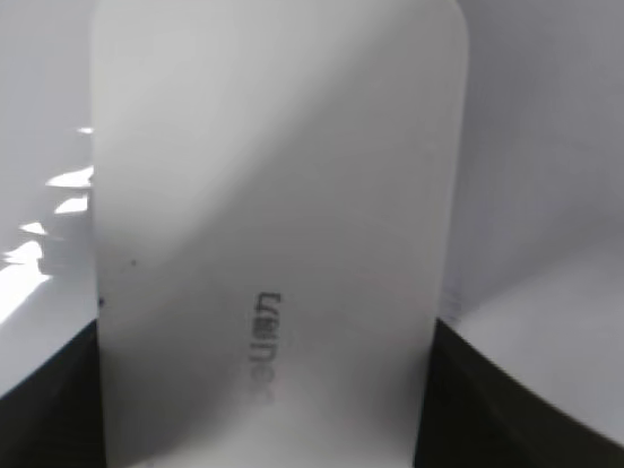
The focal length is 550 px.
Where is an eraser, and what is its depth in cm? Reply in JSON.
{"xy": [274, 210], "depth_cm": 10.0}
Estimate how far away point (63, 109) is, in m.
0.127
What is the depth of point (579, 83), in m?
0.130
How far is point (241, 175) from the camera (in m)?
0.099
